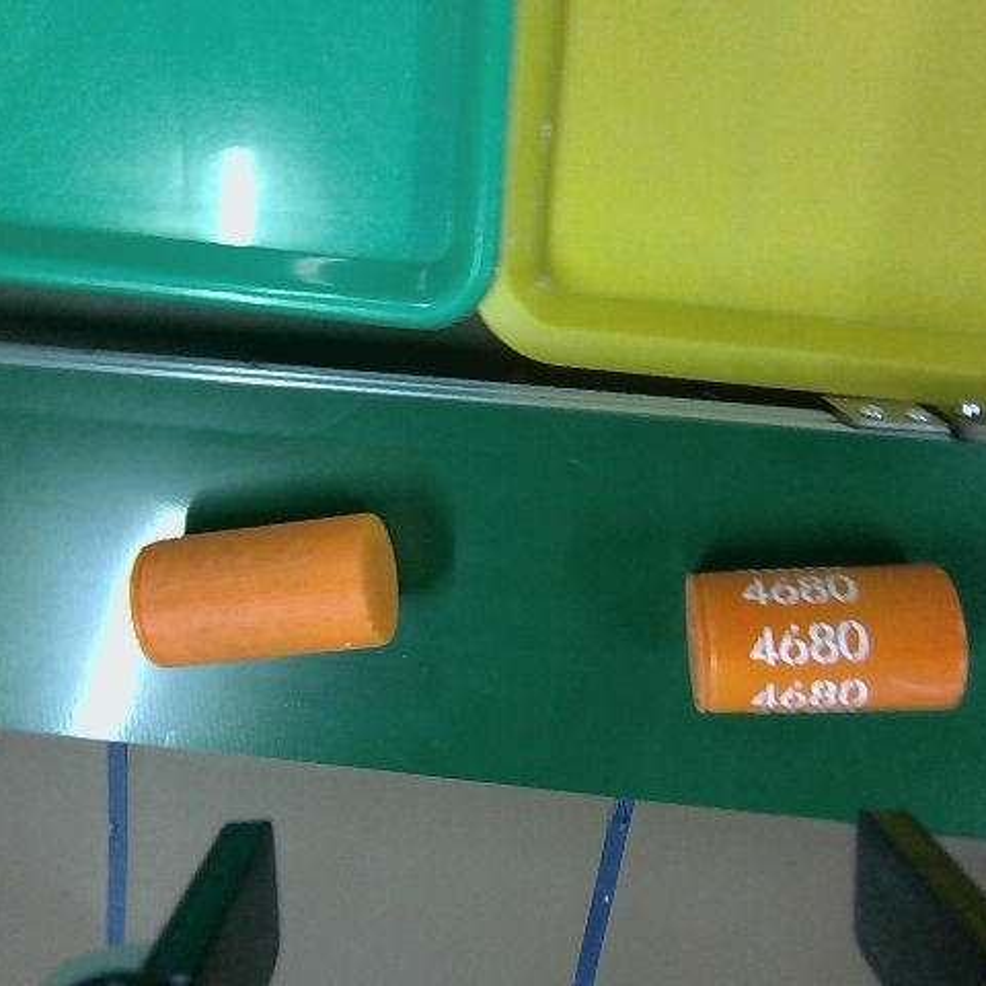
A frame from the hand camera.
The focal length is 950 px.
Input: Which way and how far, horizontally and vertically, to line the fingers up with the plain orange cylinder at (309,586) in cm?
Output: Left 7.2 cm and up 1.4 cm.
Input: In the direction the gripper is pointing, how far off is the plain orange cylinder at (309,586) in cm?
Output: 15.5 cm.
